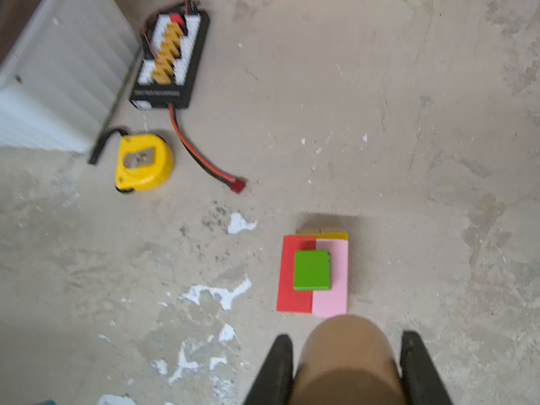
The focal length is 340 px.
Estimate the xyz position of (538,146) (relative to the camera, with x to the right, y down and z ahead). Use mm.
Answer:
(292, -55, 316)

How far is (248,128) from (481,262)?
0.943ft

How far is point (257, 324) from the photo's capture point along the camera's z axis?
1.128ft

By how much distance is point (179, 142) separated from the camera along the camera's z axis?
16.83 inches

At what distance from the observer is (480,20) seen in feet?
1.24

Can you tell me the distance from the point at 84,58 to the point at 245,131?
18.1 cm

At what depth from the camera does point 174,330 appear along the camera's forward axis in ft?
1.19

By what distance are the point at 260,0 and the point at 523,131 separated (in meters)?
0.38

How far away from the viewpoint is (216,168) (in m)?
0.41

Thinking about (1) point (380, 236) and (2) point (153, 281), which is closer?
(1) point (380, 236)

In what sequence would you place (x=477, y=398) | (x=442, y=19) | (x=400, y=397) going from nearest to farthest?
(x=400, y=397) < (x=477, y=398) < (x=442, y=19)

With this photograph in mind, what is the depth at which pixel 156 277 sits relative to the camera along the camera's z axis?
1.260ft

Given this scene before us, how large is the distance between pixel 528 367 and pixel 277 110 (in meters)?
0.35

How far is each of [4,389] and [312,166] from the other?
345 millimetres

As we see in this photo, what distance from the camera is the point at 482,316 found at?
0.29 metres

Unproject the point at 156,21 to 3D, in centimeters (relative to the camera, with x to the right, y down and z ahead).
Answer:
(-14.7, -23.0, 47.4)

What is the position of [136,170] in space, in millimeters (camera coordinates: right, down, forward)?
(-137, -35, 400)

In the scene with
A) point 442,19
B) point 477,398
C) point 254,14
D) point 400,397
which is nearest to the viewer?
point 400,397

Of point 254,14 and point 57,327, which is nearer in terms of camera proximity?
point 57,327

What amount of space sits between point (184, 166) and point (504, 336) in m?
0.36

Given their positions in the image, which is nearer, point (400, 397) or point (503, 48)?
point (400, 397)

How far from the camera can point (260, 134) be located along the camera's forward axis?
0.40m

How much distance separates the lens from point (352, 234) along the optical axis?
13.50 inches
